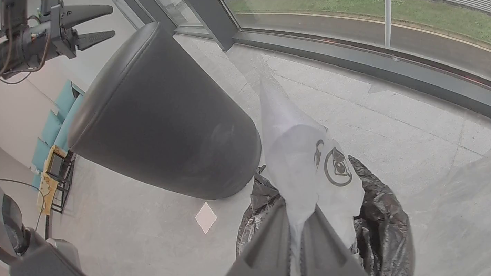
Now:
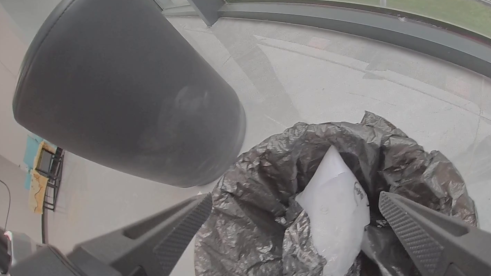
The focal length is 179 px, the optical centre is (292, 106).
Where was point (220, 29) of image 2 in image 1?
[235, 55]
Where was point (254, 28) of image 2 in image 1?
[267, 58]
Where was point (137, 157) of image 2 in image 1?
[180, 178]
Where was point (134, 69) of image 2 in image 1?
[182, 116]
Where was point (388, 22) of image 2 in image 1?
[383, 61]
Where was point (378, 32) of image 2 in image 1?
[374, 70]
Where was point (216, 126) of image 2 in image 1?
[239, 152]
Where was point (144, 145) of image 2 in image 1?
[186, 169]
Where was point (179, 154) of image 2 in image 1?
[211, 174]
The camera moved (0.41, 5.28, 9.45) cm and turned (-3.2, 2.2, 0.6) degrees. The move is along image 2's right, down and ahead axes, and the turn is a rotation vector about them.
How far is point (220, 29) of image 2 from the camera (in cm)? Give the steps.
Same point in image 1: (235, 55)
Lens distortion: too large to triangulate
Depth: about 79.6 cm
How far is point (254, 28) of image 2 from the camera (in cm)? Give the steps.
Same point in image 1: (267, 58)
Lens distortion: too large to triangulate
Depth: about 68.0 cm
